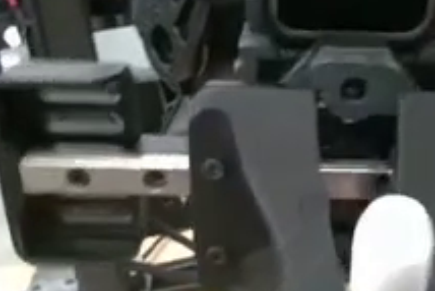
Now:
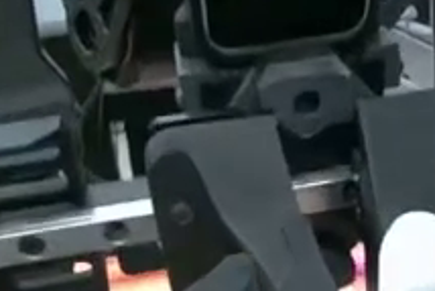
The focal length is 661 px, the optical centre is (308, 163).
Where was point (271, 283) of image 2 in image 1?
moved
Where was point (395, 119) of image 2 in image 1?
moved
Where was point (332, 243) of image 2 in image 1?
moved
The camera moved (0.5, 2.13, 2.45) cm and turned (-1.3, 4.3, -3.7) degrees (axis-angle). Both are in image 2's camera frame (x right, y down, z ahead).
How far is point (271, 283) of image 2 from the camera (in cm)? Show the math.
Same point in image 1: it moved, so can't triangulate
Depth ≈ 12.8 cm
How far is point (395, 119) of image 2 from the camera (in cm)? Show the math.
Same point in image 1: it moved, so can't triangulate
Depth ≈ 15.1 cm
